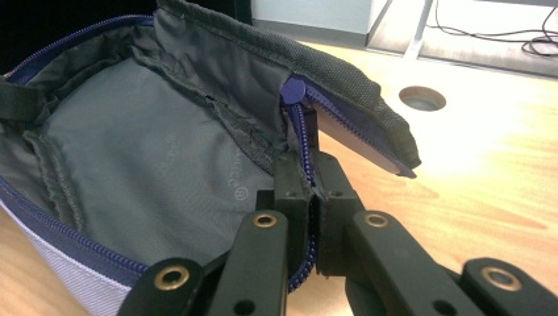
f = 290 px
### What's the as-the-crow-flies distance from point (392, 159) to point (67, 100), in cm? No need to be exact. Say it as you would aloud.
twenty-two centimetres

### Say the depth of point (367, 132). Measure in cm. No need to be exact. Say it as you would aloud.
twelve centimetres

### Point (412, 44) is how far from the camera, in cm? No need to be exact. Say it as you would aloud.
one hundred fifty-three centimetres

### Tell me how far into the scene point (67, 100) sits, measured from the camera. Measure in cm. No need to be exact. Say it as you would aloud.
twenty-one centimetres

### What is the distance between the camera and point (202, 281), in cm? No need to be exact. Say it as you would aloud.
six centimetres

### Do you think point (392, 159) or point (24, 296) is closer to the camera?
point (392, 159)

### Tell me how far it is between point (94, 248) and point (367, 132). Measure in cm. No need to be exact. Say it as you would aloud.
eleven centimetres

